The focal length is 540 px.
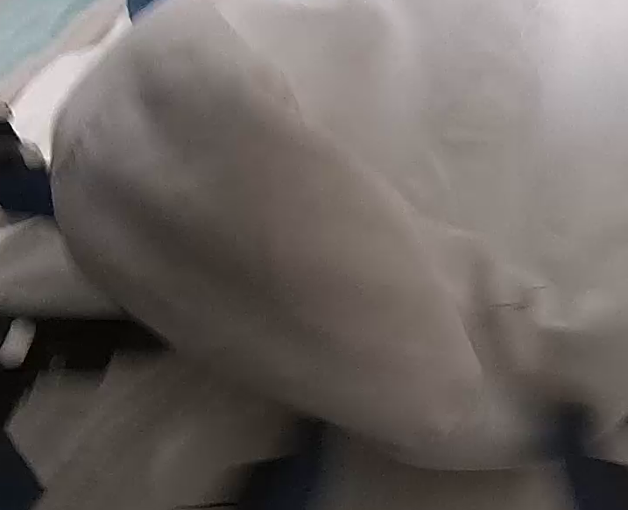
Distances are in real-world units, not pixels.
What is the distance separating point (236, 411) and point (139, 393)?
0.029 metres

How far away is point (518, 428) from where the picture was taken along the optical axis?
0.103 metres

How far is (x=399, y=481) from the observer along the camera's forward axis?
0.119m

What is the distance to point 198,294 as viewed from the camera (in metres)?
0.091

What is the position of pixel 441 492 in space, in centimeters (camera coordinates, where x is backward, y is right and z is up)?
(-11.5, 2.8, -5.5)

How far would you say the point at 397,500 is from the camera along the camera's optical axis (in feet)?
0.383

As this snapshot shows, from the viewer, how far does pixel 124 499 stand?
0.410 feet

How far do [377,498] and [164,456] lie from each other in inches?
2.20

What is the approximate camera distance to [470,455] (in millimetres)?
104

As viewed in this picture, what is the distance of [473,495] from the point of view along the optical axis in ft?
0.367

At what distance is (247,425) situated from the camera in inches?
5.22

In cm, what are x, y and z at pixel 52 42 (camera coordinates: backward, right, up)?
(-31.8, -18.4, 14.1)

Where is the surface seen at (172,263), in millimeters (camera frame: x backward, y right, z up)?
(-91, -24, -1)

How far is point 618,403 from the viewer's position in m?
0.100
